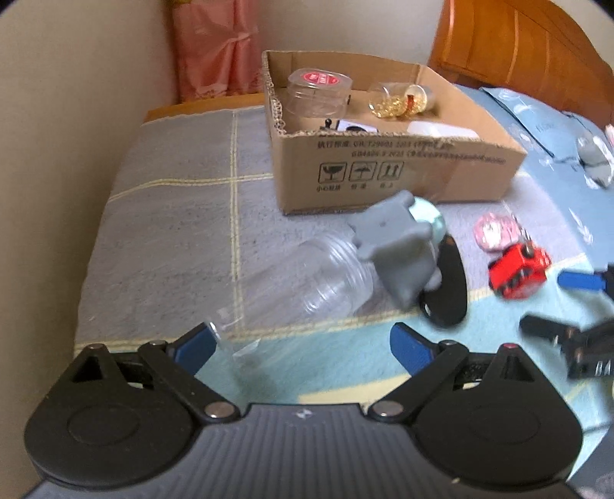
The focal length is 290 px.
(1) Can you tell me which is farther away, the bed seen at (173, 230) or the spot at (369, 36)? Reply in plain English.
Solution: The spot at (369, 36), it's more distant.
(2) Work out how far the glossy black oval case seen at (449, 284) is from the camera's viewpoint. Reply in plain English.
Solution: Looks like 7.7 inches.
(3) Please report the distance between the lens and the open corrugated cardboard box seen at (384, 173). Reply in plain English.
Solution: About 8.3 inches from the camera.
(4) What is the distance between the camera and the matte grey moulded toy seen at (395, 250)? Reply in plain English.
Solution: About 5.9 inches.
(5) Which is further off, the spot at (310, 137) or the red label seen at (320, 78)? Reply in plain English.
Solution: That would be the red label seen at (320, 78).
(6) Give me the range from the camera to the spot at (94, 145). Reply in plain English.
Solution: Maybe 11.3 inches.
(7) Camera-to-spot at (274, 229) range? Reply in plain English.
Solution: Looks like 8.8 inches.
